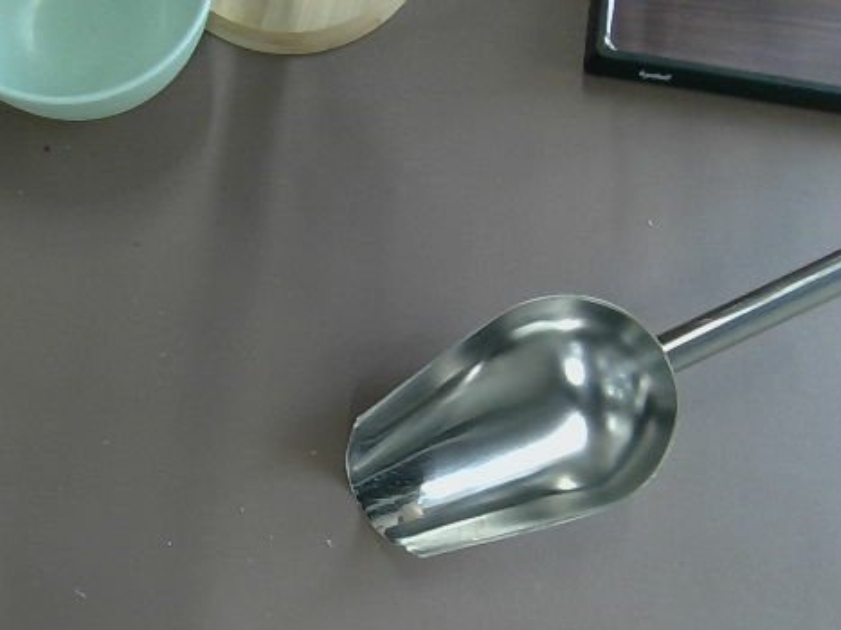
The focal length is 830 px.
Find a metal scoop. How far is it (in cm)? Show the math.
Pixel: (541, 422)
Endpoints: (556, 297), (660, 459)
Size in the image = sqrt((660 - 556)^2 + (459 - 297)^2) = 193 px
Physical size ≈ 8.4 cm
Depth = focal length * physical size / size in the image = 830 * 8.4 / 193 = 36.1 cm
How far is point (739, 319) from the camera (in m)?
0.36
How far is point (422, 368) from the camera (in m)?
0.40
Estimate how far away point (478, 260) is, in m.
0.41
